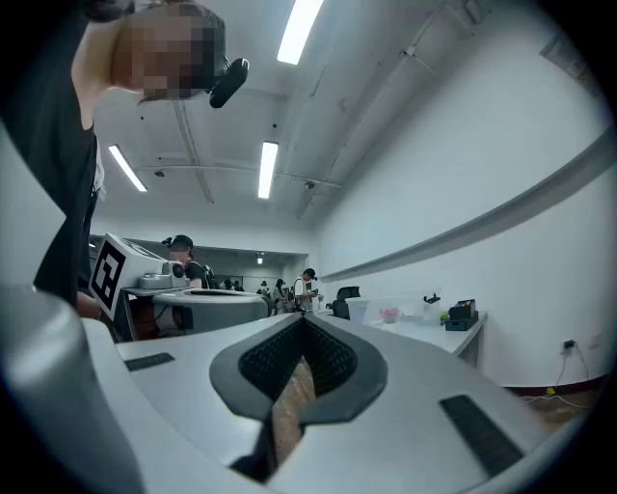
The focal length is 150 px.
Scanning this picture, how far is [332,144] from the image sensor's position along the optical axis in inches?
82.86

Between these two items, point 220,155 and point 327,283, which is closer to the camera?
point 220,155

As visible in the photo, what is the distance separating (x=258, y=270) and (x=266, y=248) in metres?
1.689

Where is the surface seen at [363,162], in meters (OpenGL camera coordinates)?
(0.961, 1.328, -2.102)

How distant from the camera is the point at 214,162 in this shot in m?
2.370

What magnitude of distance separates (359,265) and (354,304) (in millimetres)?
1327

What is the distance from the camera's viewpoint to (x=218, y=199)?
3394mm

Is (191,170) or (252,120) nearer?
(252,120)

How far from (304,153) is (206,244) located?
2993 millimetres

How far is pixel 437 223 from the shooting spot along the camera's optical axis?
105.3 centimetres

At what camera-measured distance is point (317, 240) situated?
3.785 m

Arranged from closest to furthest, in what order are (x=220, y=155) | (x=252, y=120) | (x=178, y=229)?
(x=252, y=120) → (x=220, y=155) → (x=178, y=229)

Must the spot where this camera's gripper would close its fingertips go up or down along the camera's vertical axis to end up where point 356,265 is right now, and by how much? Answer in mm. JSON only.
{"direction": "down", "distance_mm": 300}

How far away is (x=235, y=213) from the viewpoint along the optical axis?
11.665 ft

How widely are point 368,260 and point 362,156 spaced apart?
65.90 inches

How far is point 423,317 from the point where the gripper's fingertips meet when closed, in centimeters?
98.5

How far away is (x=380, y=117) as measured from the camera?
142.7 centimetres

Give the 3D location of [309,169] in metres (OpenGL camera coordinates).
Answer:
(0.093, 1.438, -2.626)

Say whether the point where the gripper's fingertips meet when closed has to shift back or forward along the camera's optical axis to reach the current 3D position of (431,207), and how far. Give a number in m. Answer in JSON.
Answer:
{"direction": "forward", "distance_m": 1.000}

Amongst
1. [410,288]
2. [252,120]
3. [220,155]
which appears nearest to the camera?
[410,288]

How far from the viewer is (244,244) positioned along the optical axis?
3448 mm

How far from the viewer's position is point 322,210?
360.2 cm

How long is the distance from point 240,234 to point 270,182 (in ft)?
5.833

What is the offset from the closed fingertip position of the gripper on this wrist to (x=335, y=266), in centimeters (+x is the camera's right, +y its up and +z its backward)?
(60.5, -41.0, -274.7)

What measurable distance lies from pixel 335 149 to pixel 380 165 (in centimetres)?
85.2

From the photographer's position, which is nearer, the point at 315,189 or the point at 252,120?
the point at 252,120

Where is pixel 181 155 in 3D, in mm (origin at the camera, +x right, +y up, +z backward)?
(-2356, 1680, -2014)
